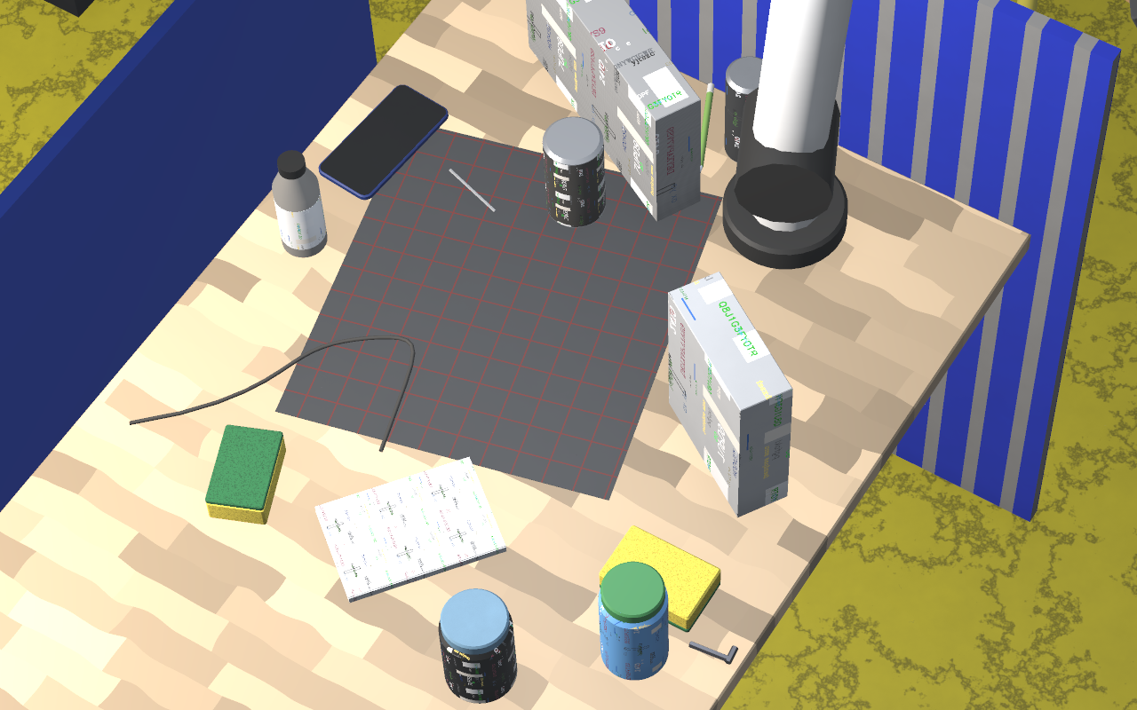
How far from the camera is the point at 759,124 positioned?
3233mm

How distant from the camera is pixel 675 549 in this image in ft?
10.29

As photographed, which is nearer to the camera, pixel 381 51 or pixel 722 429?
pixel 722 429

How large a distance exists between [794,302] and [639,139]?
0.24 meters

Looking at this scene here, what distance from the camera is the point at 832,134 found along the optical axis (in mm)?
3278

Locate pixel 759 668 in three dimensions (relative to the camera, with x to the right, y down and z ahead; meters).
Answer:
(0.248, 0.409, 4.003)

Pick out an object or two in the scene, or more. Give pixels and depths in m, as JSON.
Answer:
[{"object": "hex key", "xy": [715, 653], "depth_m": 3.096}, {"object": "sponge", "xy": [675, 571], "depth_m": 3.124}]

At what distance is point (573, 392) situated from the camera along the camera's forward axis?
3.28m

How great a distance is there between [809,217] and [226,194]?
2.579 feet

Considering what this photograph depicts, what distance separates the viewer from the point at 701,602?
10.196 feet

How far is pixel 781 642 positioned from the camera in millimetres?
4024

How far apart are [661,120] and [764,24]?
1.314 ft

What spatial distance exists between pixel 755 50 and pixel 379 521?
0.83 metres

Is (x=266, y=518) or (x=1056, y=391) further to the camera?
(x=1056, y=391)

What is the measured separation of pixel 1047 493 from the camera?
413.6cm

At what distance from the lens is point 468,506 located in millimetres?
3197

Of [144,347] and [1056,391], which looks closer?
[144,347]

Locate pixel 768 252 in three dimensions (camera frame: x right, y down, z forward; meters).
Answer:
(0.217, -0.111, 3.339)
